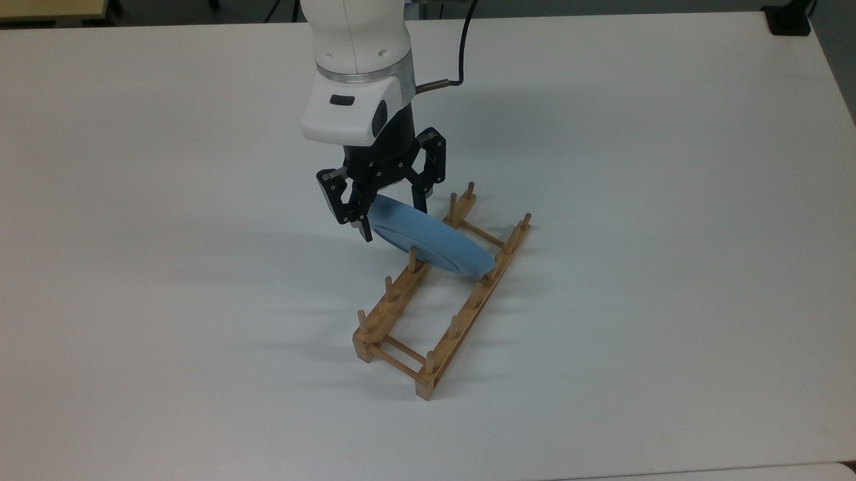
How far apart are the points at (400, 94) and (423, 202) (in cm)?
17.4
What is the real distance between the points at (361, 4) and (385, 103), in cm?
8.5
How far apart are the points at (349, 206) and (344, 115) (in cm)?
16.4
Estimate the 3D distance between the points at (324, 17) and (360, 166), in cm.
16.6
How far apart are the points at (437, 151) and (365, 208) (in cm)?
9.8
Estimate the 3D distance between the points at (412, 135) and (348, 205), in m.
0.111
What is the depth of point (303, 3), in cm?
48.2
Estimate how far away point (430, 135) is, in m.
0.635
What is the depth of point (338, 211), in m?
0.623
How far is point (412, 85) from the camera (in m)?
0.551
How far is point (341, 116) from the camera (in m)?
0.496
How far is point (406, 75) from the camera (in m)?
0.532
